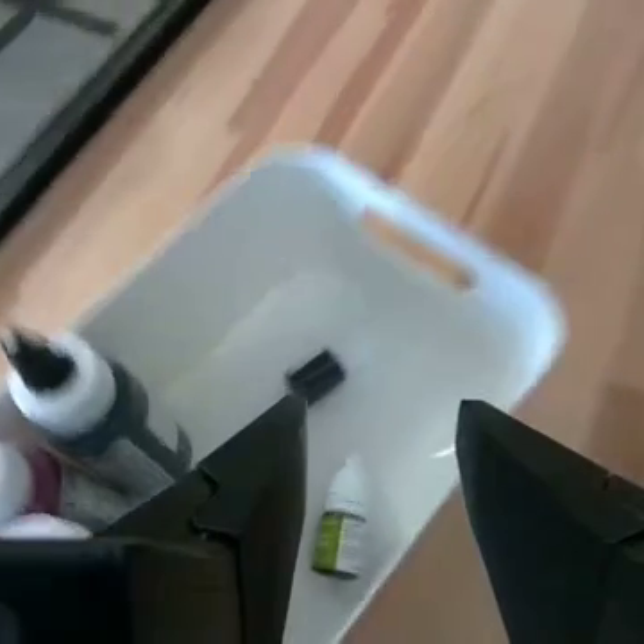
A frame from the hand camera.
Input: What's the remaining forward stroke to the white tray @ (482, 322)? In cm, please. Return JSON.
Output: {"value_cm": 13.2}
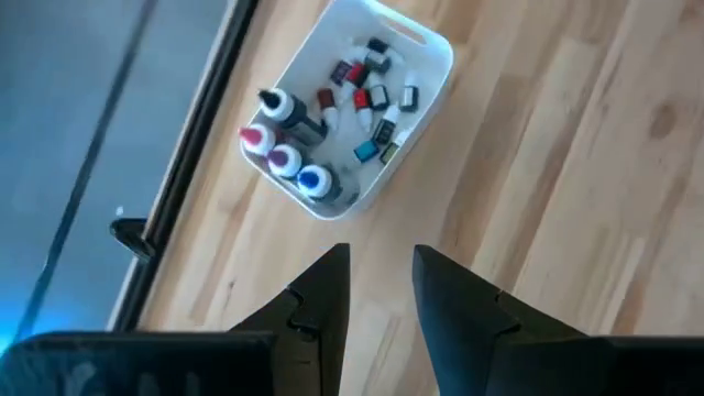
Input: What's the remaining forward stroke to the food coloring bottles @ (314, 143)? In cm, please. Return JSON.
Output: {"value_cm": 31.3}
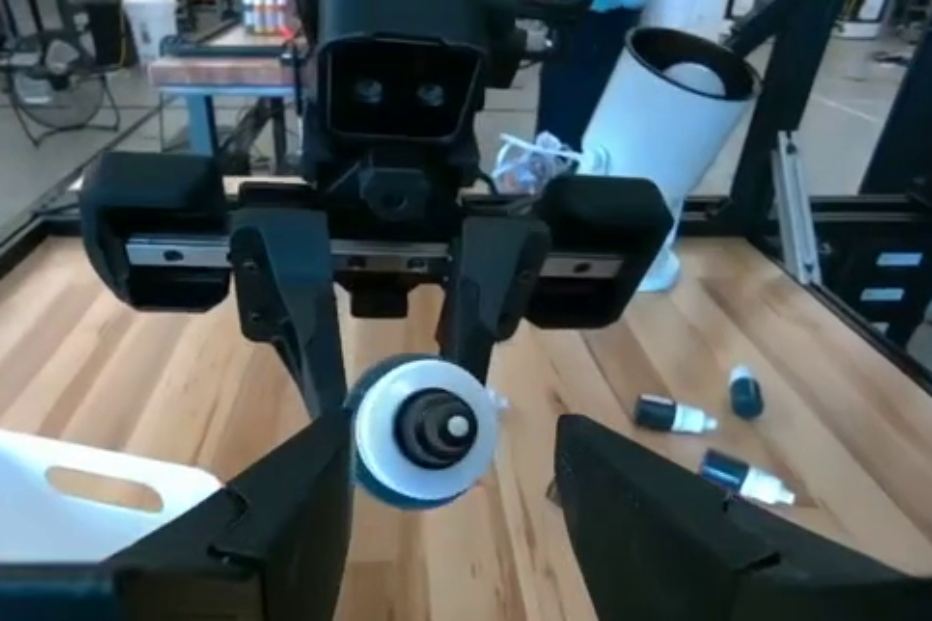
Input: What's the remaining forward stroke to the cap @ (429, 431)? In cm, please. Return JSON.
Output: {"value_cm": 0.9}
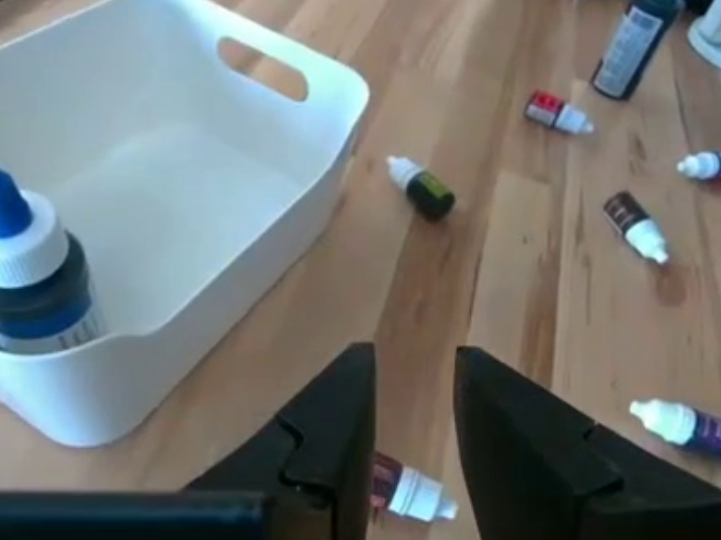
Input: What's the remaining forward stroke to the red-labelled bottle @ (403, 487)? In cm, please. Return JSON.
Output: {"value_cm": 9.0}
